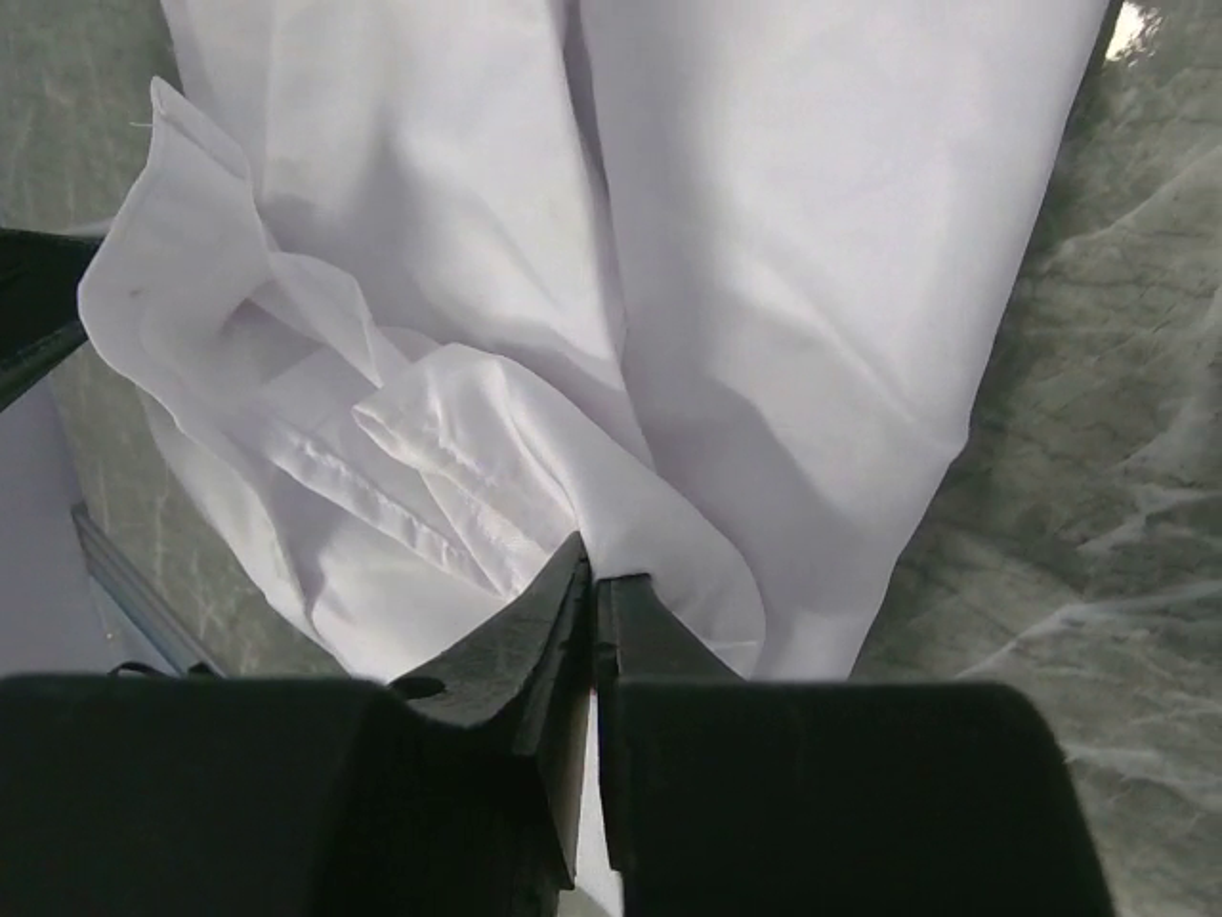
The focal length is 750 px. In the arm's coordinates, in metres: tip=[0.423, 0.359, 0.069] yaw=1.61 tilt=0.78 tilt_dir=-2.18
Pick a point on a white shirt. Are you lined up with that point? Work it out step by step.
White shirt: at (802, 249)
Going straight down, the gripper lands at: (698, 484)
Error right in the image ≈ 0.017 m
Error up in the image ≈ 0.054 m
Image right, in the arm's axes = (cos(yaw), sin(yaw)) = (cos(1.61), sin(1.61)) = (-0.039, 0.999)
Image up, in the arm's axes = (-sin(yaw), cos(yaw)) = (-0.999, -0.039)
Move = error right × image right + error up × image up = 0.017 × (-0.039, 0.999) + 0.054 × (-0.999, -0.039) = (-0.055, 0.015) m
Target = tip + move = (0.423, 0.359) + (-0.055, 0.015) = (0.368, 0.374) m
Distance to move = √((-0.055)² + 0.015²) = 0.057 m
Lined up (within 0.02 m)? 0.057 ≥ 0.02, so no
